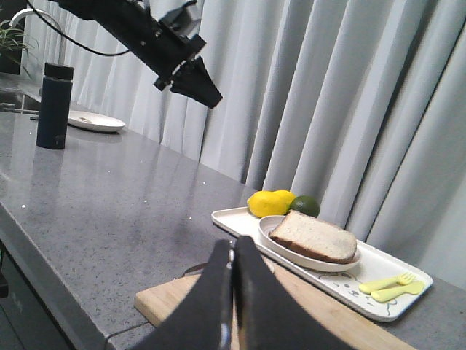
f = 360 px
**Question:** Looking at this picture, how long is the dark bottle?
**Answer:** 21.5 cm.

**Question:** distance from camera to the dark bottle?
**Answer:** 91.7 cm.

